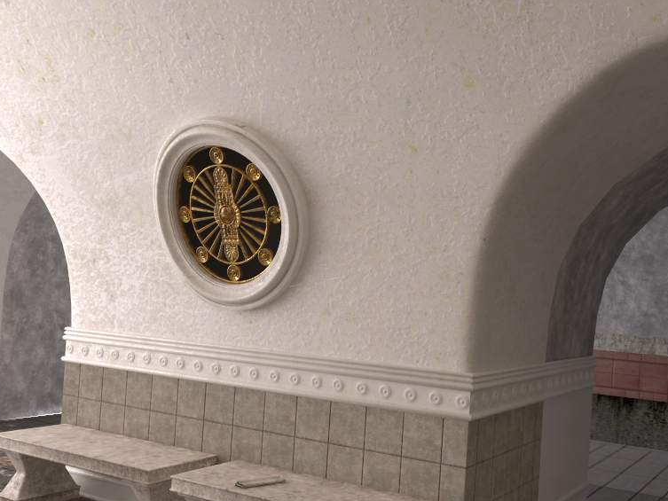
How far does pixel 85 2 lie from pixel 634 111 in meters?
3.24

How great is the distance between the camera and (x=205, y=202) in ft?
16.9

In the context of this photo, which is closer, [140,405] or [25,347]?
[140,405]

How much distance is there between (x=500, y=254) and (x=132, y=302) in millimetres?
2730

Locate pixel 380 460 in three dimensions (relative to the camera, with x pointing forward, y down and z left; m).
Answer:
(4.51, 1.22, -0.27)

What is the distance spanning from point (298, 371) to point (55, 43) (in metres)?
2.63

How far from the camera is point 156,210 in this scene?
530 centimetres

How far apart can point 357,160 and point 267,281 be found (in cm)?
99

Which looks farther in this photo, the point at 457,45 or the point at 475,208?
the point at 475,208

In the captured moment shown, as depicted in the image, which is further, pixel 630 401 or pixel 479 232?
pixel 630 401

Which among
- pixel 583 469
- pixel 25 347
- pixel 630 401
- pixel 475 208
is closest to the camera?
pixel 475 208

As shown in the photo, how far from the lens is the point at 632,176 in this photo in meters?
5.20

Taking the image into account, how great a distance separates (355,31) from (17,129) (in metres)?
3.04

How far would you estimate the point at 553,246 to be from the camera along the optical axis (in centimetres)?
504

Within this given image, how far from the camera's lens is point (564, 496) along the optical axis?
581 cm

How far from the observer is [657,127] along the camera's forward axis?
181 inches

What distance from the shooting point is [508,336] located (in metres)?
4.71

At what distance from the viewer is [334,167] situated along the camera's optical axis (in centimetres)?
455

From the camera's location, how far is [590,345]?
6291mm

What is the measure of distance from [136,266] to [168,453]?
135 cm

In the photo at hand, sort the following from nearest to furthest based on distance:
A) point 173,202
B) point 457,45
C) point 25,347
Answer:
1. point 457,45
2. point 173,202
3. point 25,347

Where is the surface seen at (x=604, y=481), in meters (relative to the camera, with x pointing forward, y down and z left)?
(7.21, 2.16, -2.54)

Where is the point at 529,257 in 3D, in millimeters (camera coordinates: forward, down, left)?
(4774, 43, -1196)
